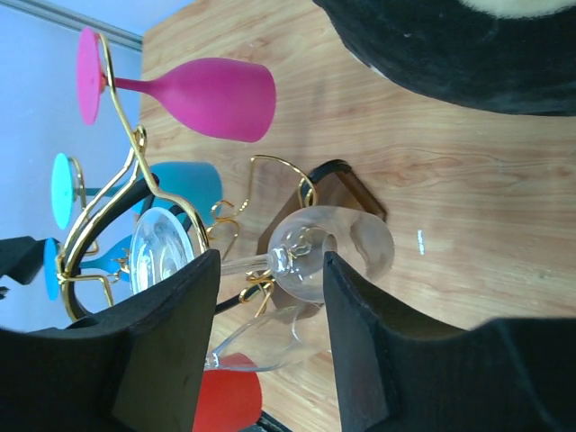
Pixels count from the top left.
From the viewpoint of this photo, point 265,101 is 357 mm away.
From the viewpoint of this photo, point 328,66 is 456 mm away.
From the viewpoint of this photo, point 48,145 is 782 mm away.
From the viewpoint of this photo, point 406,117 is 382 mm away.
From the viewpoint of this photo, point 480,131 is 330 mm away.
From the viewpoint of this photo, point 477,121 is 332 mm away.
